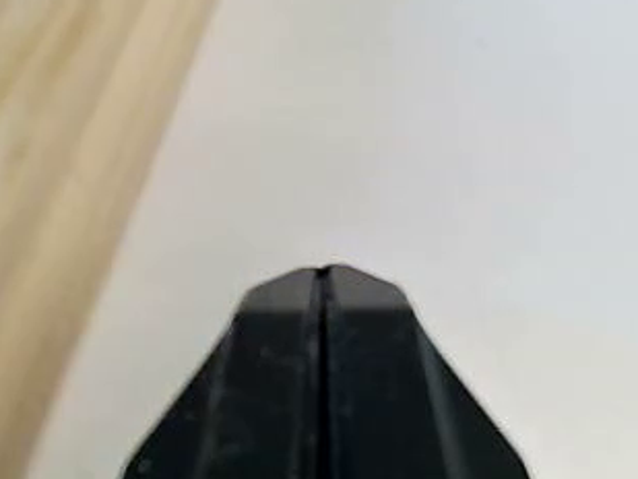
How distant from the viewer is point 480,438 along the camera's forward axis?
0.215 ft

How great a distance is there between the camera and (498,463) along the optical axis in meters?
0.064

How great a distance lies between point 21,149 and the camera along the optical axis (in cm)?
8.6

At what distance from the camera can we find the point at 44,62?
99mm

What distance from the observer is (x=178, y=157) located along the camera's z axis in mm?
119

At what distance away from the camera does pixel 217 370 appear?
0.071m

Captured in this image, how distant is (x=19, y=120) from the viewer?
90mm
